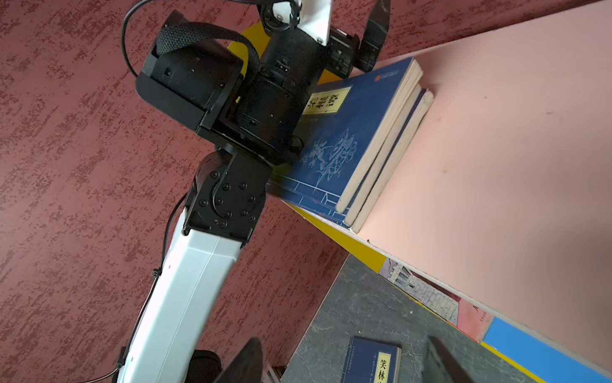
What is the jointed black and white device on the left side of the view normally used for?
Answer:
Grasping and moving objects.
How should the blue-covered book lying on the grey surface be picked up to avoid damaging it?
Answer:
Grip it gently without bending the cover.
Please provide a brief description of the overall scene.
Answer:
A black and white robotic arm extends beside a few books standing together on a pale pinkish surface. Another dark blue book lies on a grey surface below, between two dark gripper fingers at the edge of the view. A textured reddish background fills the left side.
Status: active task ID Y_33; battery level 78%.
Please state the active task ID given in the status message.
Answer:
Y_33
The spot at pixel (428, 327) vs the shelf located at (549, 146): is the first one nearer the camera? (Y/N)
Answer:
N
